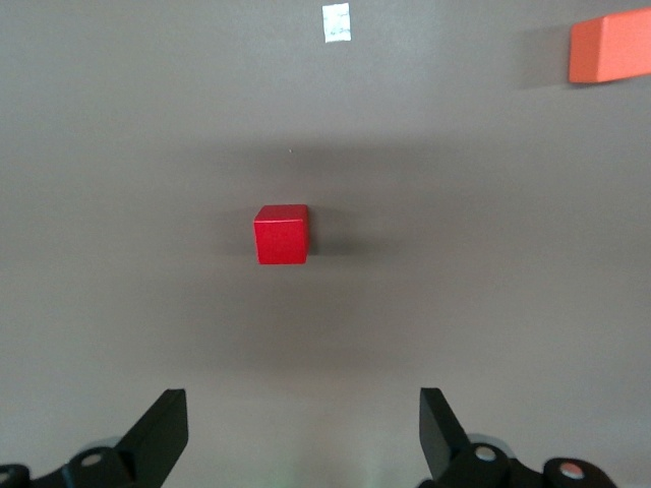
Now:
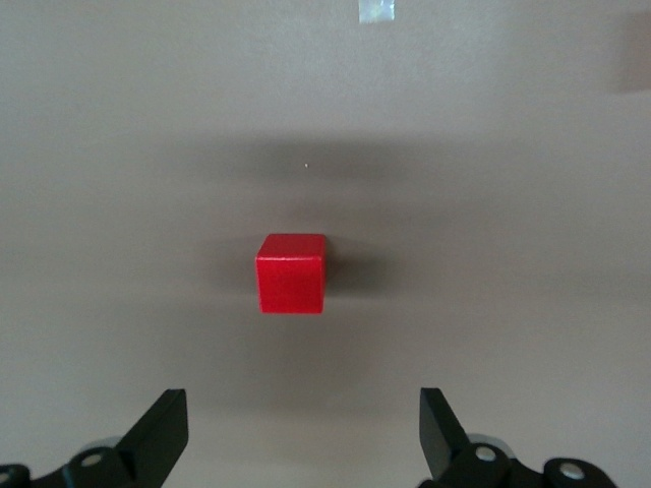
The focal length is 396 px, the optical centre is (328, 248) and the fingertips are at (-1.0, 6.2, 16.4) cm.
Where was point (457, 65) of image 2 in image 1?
[400, 71]
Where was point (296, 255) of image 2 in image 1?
[285, 218]
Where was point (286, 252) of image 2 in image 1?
[277, 217]
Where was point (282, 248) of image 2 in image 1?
[274, 215]
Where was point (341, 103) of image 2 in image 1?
[315, 102]
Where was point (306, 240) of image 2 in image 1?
[293, 208]
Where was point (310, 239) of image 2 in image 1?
[296, 208]
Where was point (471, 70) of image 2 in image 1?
[411, 75]
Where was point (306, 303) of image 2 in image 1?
[294, 255]
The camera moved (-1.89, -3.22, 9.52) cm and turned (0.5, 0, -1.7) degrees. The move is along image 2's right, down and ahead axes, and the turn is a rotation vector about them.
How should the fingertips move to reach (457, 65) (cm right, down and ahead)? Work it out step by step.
Same point in image 1: (400, 71)
Lens distortion: small
Without the rotation = (400, 71) rotated by (-0.5, 0, 1.7) degrees = (405, 77)
Parallax in x = 405 - 457 = -52 px
Pixels from centre = 405 - 328 = 77 px
Depth = (focal length × move right - pixels from centre × move ahead) / parallax = (396 × (-1.89) - 77 × 9.52) / (-52) = (-748.44 - 733.04) / (-52) = -1481.48 / (-52) = 28.5 cm
Right of the camera ≈ 9.4 cm
Down from the camera ≈ -13.3 cm
Offset = (right, down, depth) - fingertips = (9.4, -13.3, 28.5) - (-1.0, 6.2, 16.4) = (10.4, -19.5, 12.1) cm
Would closing now pinch that exact spot? no
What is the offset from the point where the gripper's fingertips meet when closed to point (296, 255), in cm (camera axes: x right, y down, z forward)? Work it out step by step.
Same point in image 1: (285, 218)
Lens distortion: small
Without the rotation = (285, 218) rotated by (-0.5, 0, 1.7) degrees = (286, 220)
Parallax in y = 220 - 255 = -35 px
Pixels from centre = 220 - 248 = -28 px
Depth = (focal length × move down - pixels from centre × move ahead) / parallax = (396 × (-3.22) - (-28) × 9.52) / (-35) = (-1275.12 - (-266.56)) / (-35) = -1008.56 / (-35) = 28.8 cm
Right of the camera = (x - centre x) × depth / focal length = (296 - 328) × 28.8 / 396 = -2.3 cm
Down from the camera = (y - centre y) × depth / focal length = (255 - 248) × 28.8 / 396 = 0.5 cm
Offset = (right, down, depth) - fingertips = (-2.3, 0.5, 28.8) - (-1.0, 6.2, 16.4) = (-1.3, -5.7, 12.4) cm
Would closing now pinch that exact spot? no
